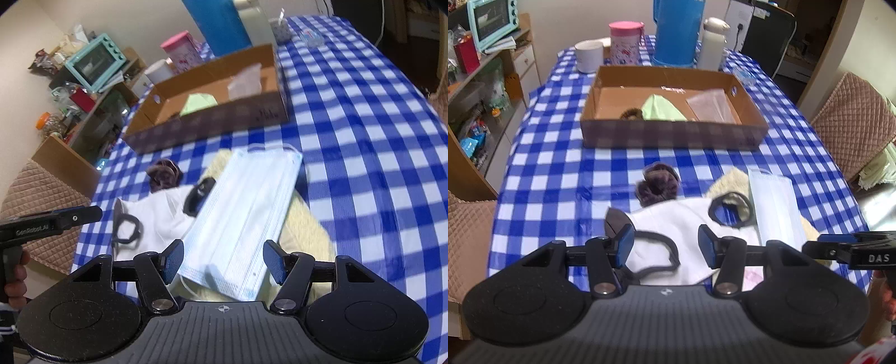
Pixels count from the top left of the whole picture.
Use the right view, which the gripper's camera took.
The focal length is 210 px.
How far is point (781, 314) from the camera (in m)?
0.042
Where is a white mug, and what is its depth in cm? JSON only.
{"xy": [589, 56], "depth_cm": 47.6}
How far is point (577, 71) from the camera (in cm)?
52.6
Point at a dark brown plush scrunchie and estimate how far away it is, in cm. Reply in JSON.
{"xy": [658, 185], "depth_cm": 29.1}
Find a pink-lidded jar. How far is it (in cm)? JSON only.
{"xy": [626, 39], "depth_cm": 46.9}
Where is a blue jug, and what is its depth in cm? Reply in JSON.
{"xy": [677, 31], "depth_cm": 46.3}
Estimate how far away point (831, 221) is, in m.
0.323
